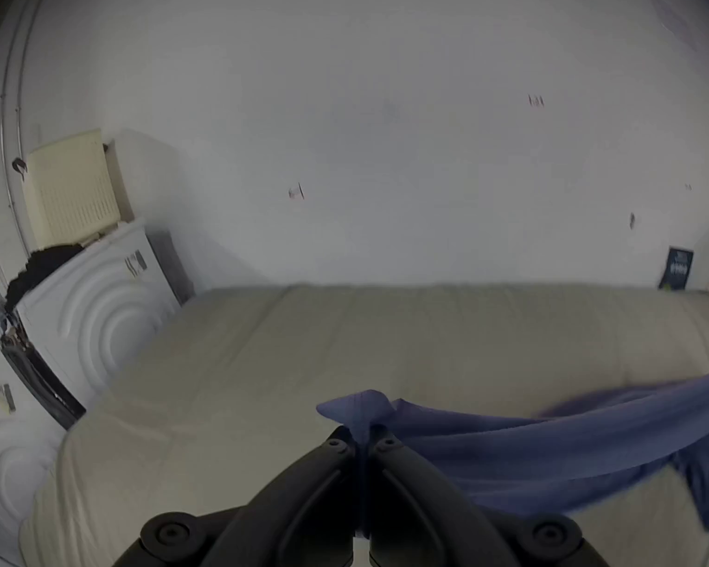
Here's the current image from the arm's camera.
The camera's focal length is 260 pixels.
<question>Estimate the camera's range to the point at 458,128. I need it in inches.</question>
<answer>About 20.7 inches from the camera.</answer>
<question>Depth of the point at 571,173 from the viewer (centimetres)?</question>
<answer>48.2 centimetres, roughly.</answer>
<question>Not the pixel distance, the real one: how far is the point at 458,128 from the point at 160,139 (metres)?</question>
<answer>The distance is about 0.979 metres.</answer>
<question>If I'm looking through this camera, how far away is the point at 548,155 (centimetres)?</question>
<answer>I'd say 48.5 centimetres.</answer>
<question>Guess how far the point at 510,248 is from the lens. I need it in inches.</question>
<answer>It's roughly 24.8 inches from the lens.</answer>
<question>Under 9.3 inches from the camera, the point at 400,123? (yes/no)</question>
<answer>no</answer>
